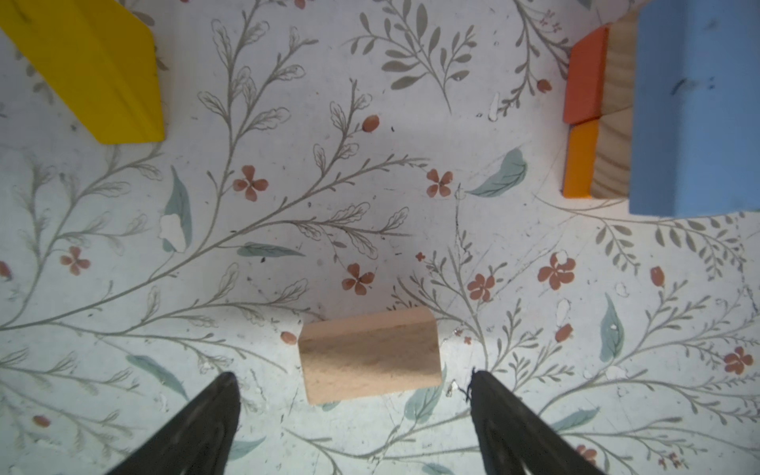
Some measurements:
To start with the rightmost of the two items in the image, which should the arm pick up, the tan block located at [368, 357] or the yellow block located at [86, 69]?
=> the tan block
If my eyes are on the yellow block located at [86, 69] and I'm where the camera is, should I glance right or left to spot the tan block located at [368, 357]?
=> right
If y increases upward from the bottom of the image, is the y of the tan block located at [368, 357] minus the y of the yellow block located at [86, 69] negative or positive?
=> negative
